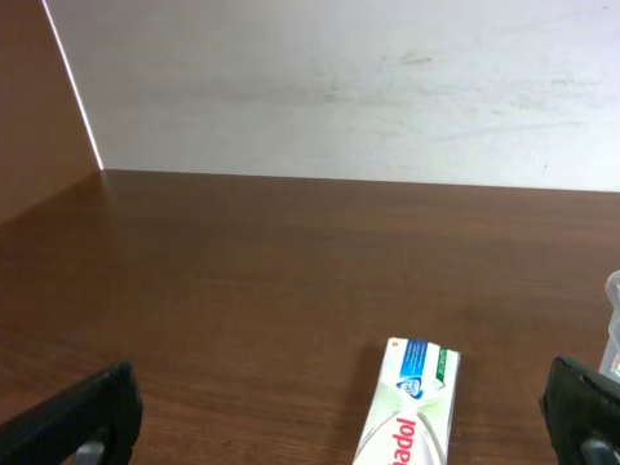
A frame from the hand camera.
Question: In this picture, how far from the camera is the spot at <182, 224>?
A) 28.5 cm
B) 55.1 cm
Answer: B

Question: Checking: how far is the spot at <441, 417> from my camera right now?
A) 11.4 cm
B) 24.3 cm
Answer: B

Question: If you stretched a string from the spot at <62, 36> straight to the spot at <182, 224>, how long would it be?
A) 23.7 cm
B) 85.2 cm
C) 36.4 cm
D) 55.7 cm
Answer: C

